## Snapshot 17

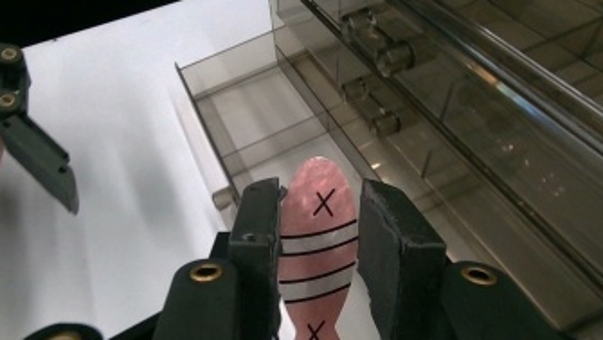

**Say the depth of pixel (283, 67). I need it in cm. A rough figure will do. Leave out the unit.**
27

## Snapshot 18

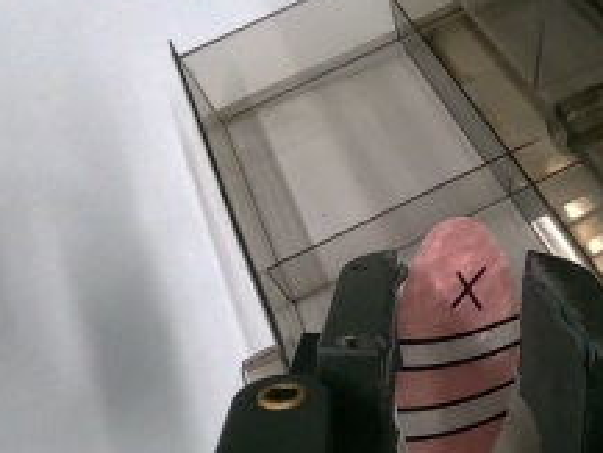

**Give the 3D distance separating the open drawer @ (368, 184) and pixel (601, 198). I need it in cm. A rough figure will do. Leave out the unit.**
6

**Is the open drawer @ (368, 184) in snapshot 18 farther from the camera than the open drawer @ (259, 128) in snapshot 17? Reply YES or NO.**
NO.

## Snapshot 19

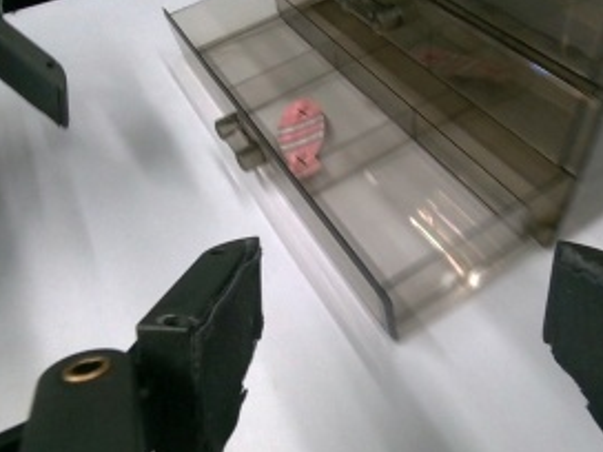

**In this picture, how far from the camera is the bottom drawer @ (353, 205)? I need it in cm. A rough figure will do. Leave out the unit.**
21

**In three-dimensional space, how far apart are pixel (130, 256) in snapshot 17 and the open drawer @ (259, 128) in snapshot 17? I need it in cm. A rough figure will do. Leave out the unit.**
11

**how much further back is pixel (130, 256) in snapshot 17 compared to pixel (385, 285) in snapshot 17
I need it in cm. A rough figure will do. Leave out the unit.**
12

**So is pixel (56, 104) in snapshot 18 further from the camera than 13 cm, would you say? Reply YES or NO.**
YES.

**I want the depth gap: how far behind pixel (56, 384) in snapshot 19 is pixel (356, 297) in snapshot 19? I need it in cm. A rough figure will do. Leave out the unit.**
12

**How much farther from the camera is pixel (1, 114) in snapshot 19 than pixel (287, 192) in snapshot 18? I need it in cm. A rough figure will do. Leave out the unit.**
12

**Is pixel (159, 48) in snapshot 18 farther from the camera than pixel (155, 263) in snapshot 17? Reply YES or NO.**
YES.

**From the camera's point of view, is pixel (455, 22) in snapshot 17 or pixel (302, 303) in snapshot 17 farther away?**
pixel (455, 22) in snapshot 17

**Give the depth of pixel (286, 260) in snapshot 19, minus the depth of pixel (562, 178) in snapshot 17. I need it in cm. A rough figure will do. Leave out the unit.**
9

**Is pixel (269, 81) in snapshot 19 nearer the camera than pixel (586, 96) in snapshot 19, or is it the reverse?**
pixel (586, 96) in snapshot 19

